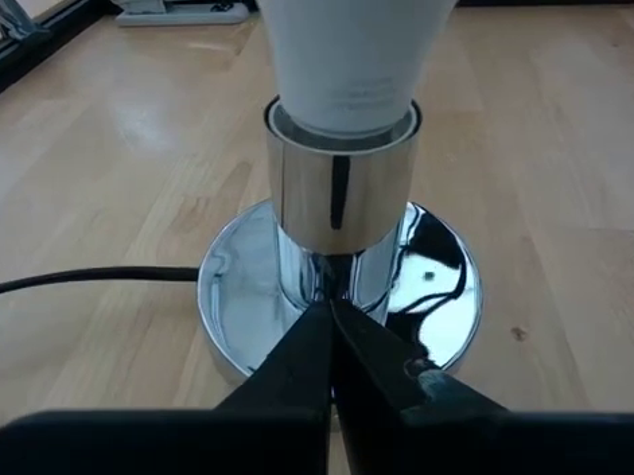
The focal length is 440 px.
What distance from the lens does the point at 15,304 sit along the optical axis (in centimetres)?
16.5

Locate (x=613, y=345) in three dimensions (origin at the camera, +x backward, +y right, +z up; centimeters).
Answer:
(-15.1, 9.9, -3.6)

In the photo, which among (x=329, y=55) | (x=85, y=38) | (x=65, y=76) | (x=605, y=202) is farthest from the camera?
(x=85, y=38)

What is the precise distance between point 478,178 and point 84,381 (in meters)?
0.19

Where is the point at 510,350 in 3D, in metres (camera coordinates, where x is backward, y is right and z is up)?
(-0.149, 0.065, -0.038)

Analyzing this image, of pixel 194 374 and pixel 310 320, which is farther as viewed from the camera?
pixel 194 374

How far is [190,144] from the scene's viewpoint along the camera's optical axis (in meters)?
0.25

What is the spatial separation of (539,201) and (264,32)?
10.80 inches

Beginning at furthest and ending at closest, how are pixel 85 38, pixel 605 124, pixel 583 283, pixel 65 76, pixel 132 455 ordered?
pixel 85 38, pixel 65 76, pixel 605 124, pixel 583 283, pixel 132 455

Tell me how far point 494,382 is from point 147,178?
0.607 ft

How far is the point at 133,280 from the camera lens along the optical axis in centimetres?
16.7

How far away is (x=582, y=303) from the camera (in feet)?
0.54

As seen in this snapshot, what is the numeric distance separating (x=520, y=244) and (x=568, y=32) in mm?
254

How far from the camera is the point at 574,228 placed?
19.2 centimetres

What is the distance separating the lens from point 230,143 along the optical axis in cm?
24.6

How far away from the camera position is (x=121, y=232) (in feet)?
0.64

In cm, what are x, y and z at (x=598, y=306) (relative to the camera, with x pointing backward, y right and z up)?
(-16.2, 10.1, -2.5)

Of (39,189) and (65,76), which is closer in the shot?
(39,189)

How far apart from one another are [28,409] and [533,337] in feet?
0.56

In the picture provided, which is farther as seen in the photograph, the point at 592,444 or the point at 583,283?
the point at 583,283

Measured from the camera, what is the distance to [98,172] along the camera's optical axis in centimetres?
23.0

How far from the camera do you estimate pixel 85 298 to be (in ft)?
0.55

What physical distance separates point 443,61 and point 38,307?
0.30 m
